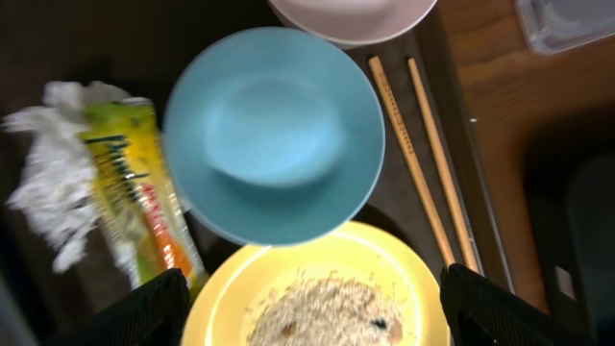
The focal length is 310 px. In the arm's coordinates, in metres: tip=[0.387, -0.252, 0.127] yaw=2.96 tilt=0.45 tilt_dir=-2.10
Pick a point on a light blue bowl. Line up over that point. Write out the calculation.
Light blue bowl: pixel (274, 135)
Spot straight below the gripper: (284, 227)
Error right in the picture ≈ -0.005 m
Error up in the picture ≈ 0.054 m
Picture right, in the arm's axes = (cos(yaw), sin(yaw)) = (cos(2.96), sin(2.96)) = (-0.984, 0.181)
Picture up, in the arm's axes = (-sin(yaw), cos(yaw)) = (-0.181, -0.984)
Move = error right × picture right + error up × picture up = -0.005 × (-0.984, 0.181) + 0.054 × (-0.181, -0.984) = (-0.005, -0.054) m
Target = tip + move = (0.387, -0.252) + (-0.005, -0.054) = (0.382, -0.306) m
Distance to move = √((-0.005)² + (-0.054)²) = 0.054 m
Lined up to begin with (within 0.02 m)? 0.054 ≥ 0.02, so no
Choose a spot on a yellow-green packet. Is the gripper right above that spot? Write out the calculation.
Yellow-green packet: pixel (130, 193)
Spot straight below the gripper: (284, 227)
Error right in the picture ≈ -0.088 m
Error up in the picture ≈ 0.017 m
Picture right, in the arm's axes = (cos(yaw), sin(yaw)) = (cos(2.96), sin(2.96)) = (-0.984, 0.181)
Picture up, in the arm's axes = (-sin(yaw), cos(yaw)) = (-0.181, -0.984)
Move = error right × picture right + error up × picture up = -0.088 × (-0.984, 0.181) + 0.017 × (-0.181, -0.984) = (0.084, -0.033) m
Target = tip + move = (0.387, -0.252) + (0.084, -0.033) = (0.471, -0.285) m
Distance to move = √(0.084² + (-0.033)²) = 0.090 m
Lined up (within 0.02 m)? 0.090 ≥ 0.02, so no
